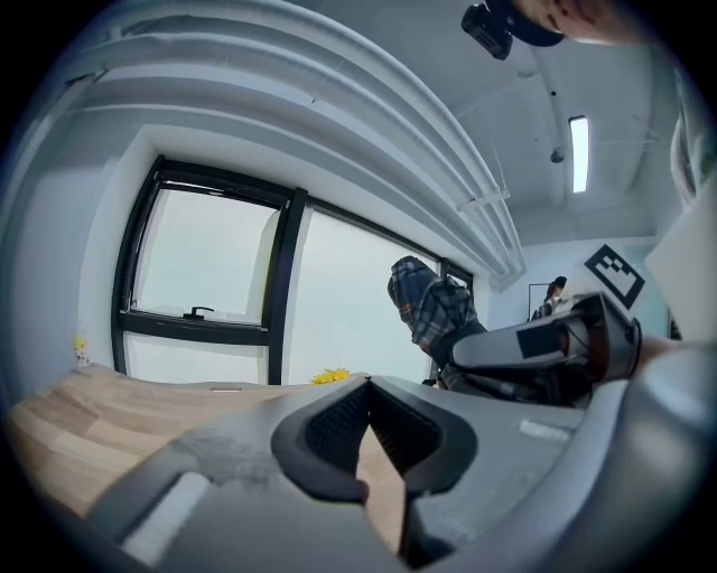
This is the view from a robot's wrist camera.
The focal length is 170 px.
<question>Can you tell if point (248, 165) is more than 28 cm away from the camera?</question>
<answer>Yes.</answer>
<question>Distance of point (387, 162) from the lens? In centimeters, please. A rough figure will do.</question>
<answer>Somewhere near 92 cm.</answer>
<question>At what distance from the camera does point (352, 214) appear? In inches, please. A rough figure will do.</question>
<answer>About 46 in from the camera.</answer>
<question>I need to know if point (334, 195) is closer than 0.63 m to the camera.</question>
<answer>No.</answer>
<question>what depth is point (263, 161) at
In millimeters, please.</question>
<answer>Its depth is about 678 mm.</answer>
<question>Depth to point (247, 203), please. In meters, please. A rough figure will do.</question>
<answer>Roughly 0.82 m from the viewpoint.</answer>
